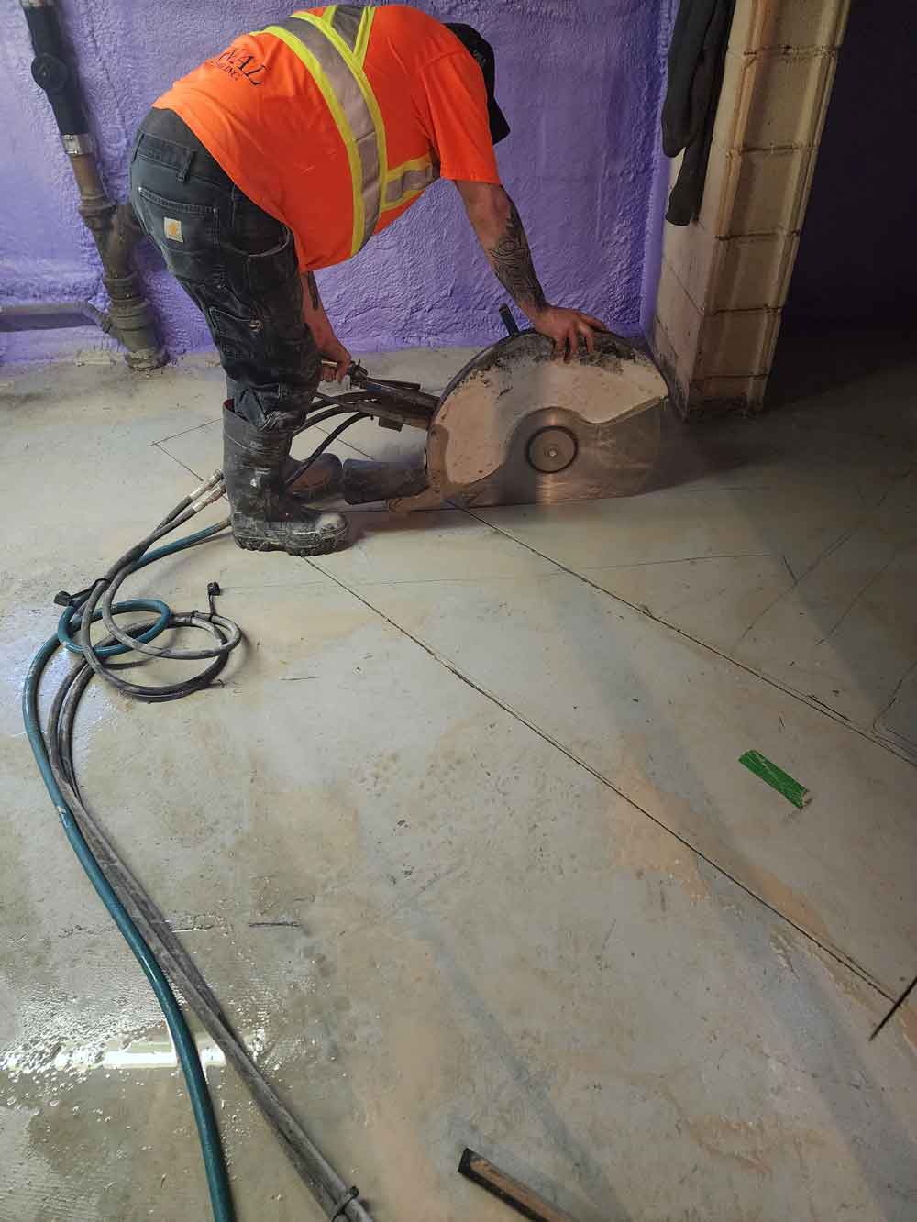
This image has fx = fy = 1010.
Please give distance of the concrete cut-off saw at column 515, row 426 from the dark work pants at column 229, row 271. Approximately 0.82 metres.
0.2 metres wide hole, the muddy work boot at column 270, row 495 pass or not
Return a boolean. False
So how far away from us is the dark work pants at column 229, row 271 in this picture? Approximately 2.24 metres.
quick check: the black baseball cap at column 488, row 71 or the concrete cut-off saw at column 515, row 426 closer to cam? The black baseball cap.
